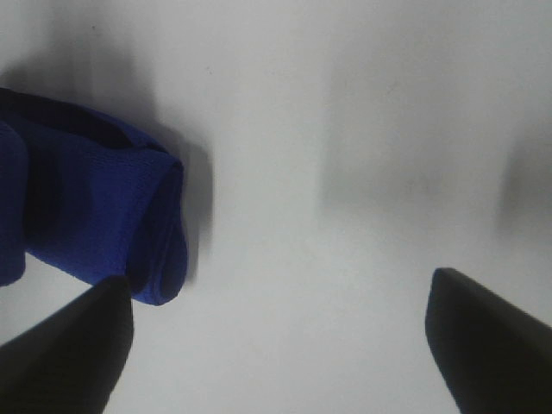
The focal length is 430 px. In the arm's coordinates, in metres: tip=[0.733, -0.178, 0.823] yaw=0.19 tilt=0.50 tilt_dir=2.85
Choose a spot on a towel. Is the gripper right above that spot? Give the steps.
Towel: at (102, 211)
Going straight down, the gripper lands at: (343, 245)
Offset right in the picture ≈ -0.099 m
Offset up in the picture ≈ 0.011 m
Picture right, in the arm's axes = (cos(yaw), sin(yaw)) = (cos(0.19), sin(0.19)) = (0.982, 0.189)
Picture up, in the arm's axes = (-sin(yaw), cos(yaw)) = (-0.189, 0.982)
Move = offset right × picture right + offset up × picture up = -0.099 × (0.982, 0.189) + 0.011 × (-0.189, 0.982) = (-0.099, -0.008) m
New position = tip + move = (0.733, -0.178) + (-0.099, -0.008) = (0.634, -0.186) m
Length of the move = √((-0.099)² + (-0.008)²) = 0.099 m
Lined up (within 0.02 m)? 0.099 ≥ 0.02, so no
